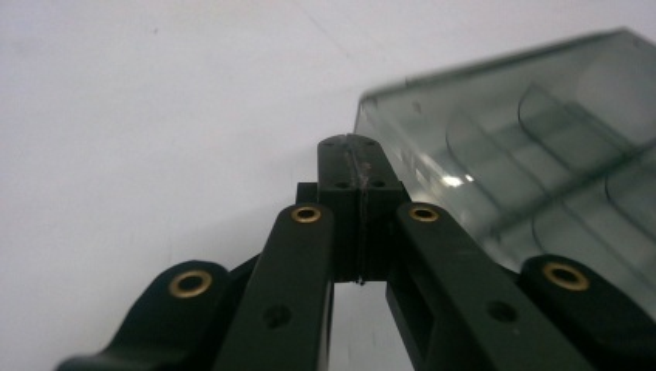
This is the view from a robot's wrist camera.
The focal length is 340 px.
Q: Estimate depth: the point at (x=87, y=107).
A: 175 millimetres
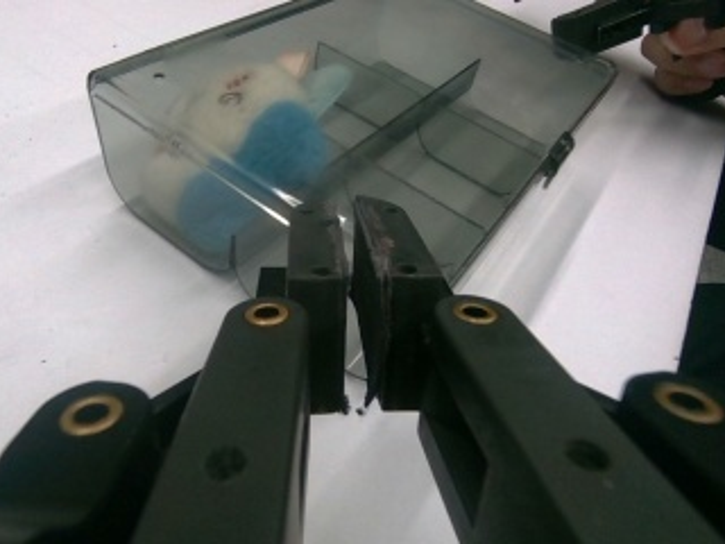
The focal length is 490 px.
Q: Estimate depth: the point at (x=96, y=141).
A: 191 millimetres
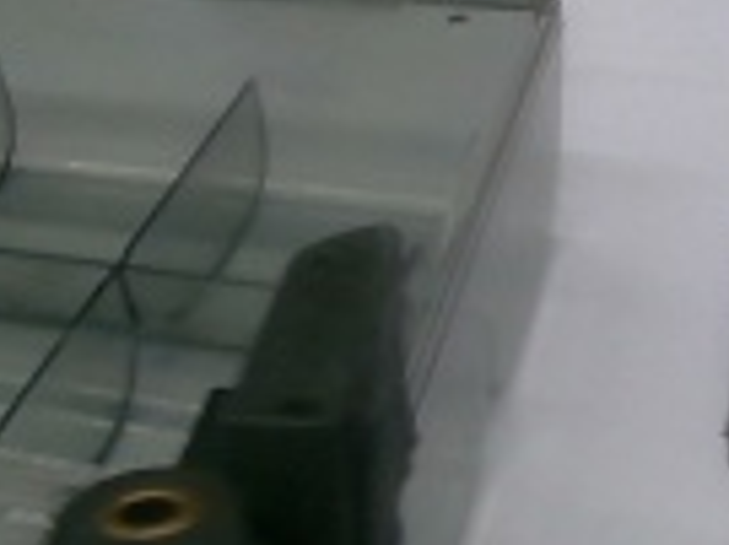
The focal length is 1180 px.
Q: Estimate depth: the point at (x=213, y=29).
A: 228 millimetres
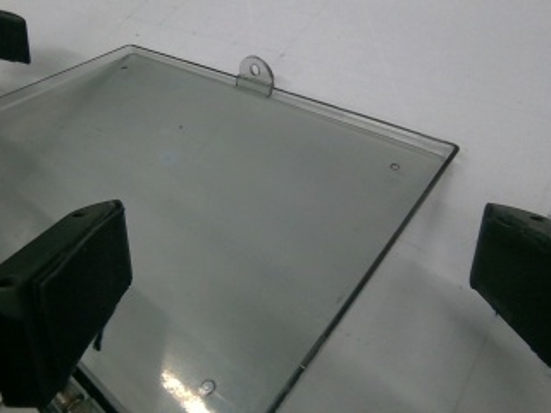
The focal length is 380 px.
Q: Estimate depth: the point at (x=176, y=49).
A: 204 millimetres
